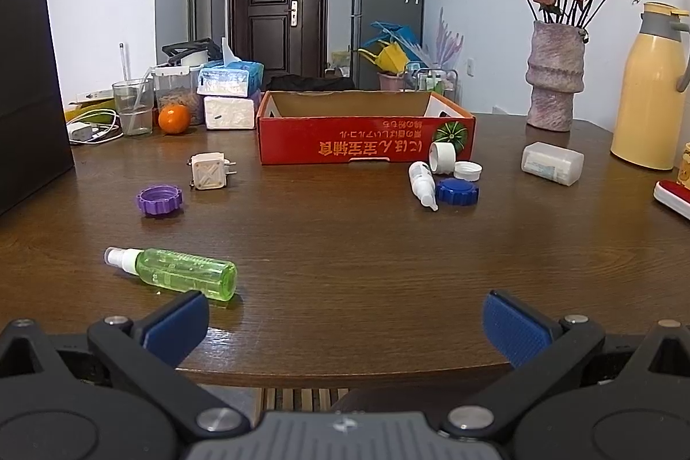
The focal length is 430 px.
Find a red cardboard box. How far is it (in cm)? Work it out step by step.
Location: (367, 144)
Edges: (255, 128), (476, 126)
Span in the image = sqrt((476 - 255)^2 + (128 - 126)^2) = 221 px
Actual span ≈ 33.5 cm
Depth = focal length * actual span / span in the image = 430 * 33.5 / 221 = 65.2 cm
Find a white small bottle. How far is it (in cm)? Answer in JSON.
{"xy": [421, 184], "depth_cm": 51.8}
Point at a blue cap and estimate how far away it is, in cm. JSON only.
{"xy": [457, 193], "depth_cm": 51.7}
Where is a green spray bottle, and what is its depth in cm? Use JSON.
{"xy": [174, 266], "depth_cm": 33.1}
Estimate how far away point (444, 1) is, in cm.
264.5
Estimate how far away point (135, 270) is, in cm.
33.9
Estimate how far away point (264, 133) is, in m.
0.616
